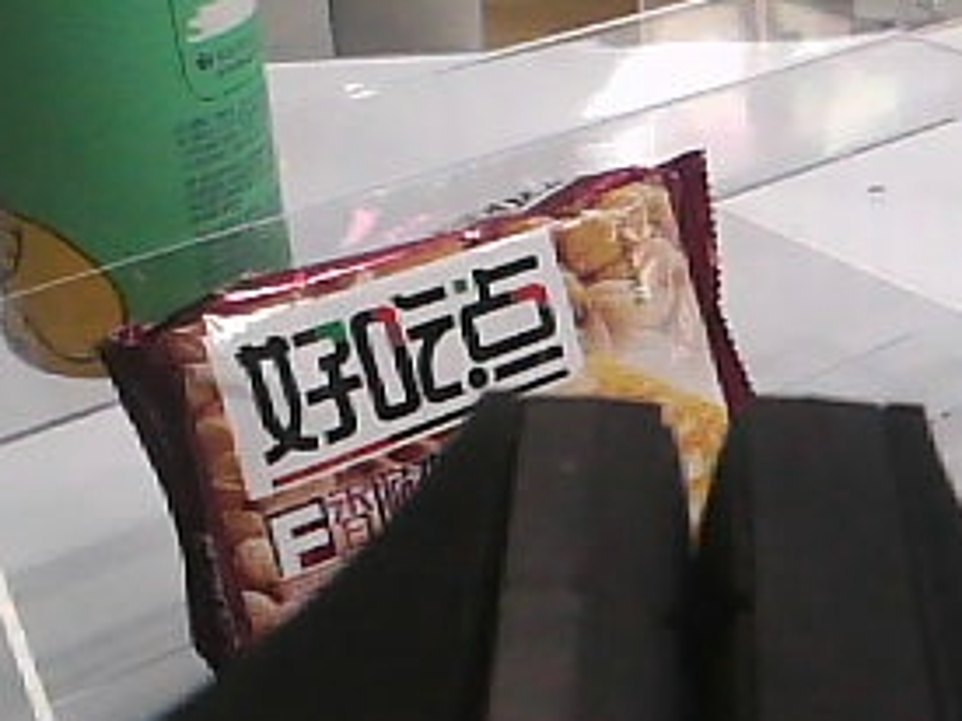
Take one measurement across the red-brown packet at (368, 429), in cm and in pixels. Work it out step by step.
True span ≈ 13.1 cm
Endpoints: (166, 492), (721, 320)
Span in the image = √((721 - 166)² + (492 - 320)²) = 581 px
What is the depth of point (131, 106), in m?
0.358
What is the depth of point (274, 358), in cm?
34.2
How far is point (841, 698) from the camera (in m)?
0.082
